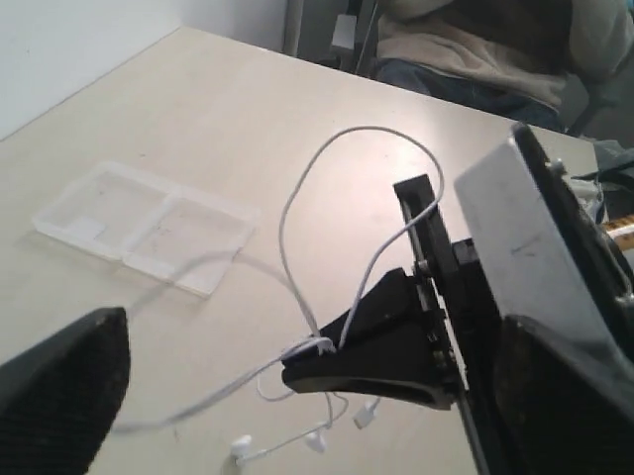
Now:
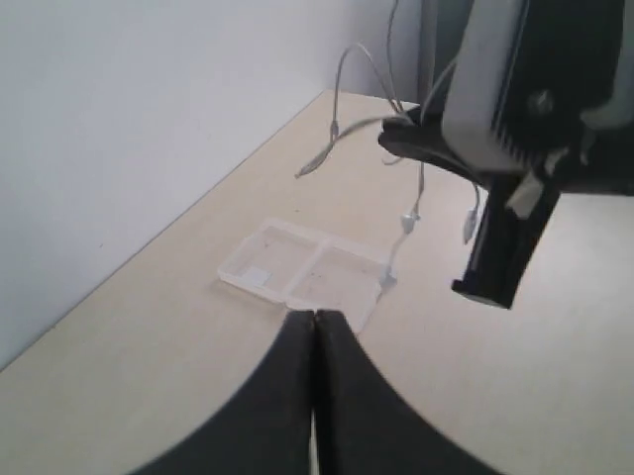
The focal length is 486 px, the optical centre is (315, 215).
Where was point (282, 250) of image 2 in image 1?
[122, 199]
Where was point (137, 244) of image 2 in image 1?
out of view
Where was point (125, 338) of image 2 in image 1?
out of view
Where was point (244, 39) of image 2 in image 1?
out of view
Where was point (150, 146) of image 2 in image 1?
out of view
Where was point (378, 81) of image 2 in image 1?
[244, 29]
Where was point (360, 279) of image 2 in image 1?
[214, 235]
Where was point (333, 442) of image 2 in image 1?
on the gripper
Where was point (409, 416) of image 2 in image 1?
on the gripper
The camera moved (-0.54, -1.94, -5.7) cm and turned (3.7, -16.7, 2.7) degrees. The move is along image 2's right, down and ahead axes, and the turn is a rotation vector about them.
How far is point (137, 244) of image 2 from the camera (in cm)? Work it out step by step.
Same point in image 1: out of view, so can't triangulate
Depth by eye ≈ 61.7 cm
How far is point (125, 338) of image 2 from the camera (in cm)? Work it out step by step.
Same point in image 1: out of view, so can't triangulate
Depth by eye ≈ 51.7 cm
